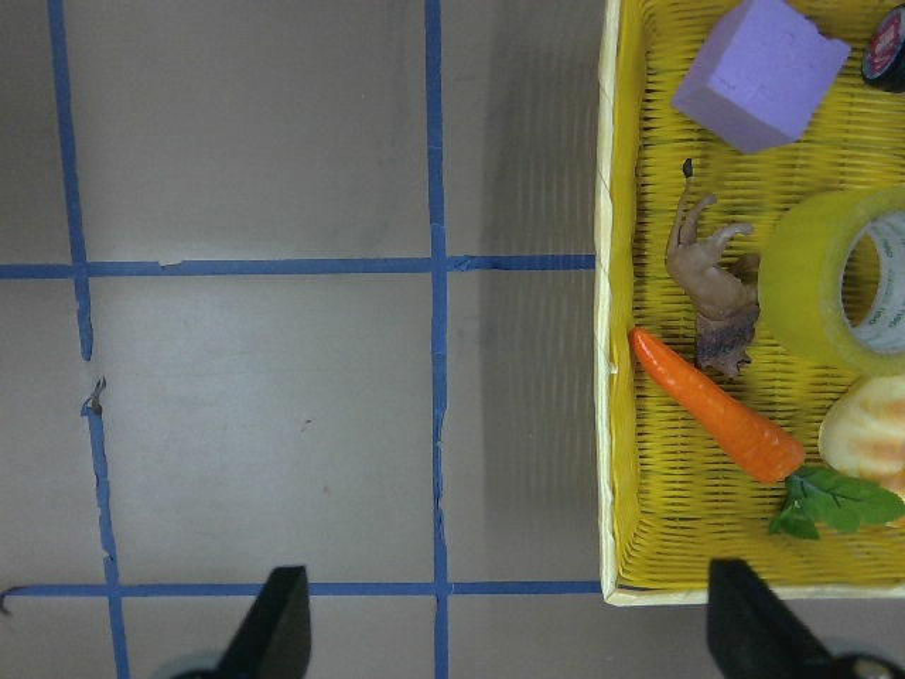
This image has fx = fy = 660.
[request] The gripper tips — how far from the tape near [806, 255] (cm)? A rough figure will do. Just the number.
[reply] 30
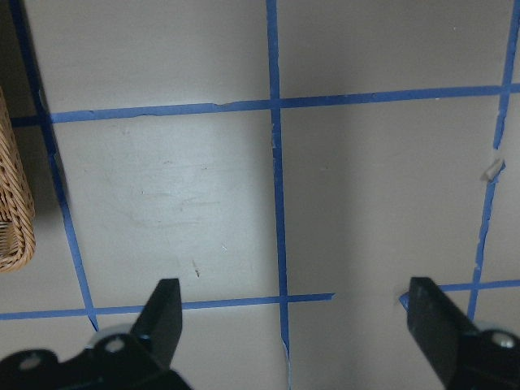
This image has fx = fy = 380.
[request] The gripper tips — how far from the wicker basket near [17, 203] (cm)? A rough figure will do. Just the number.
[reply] 30
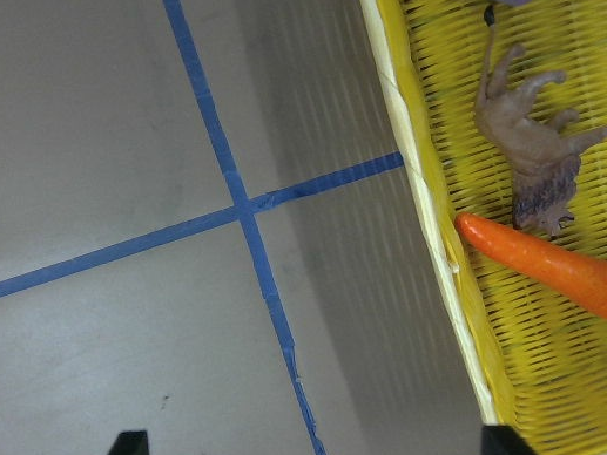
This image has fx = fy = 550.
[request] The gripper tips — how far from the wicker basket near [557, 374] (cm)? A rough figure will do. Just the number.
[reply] 28
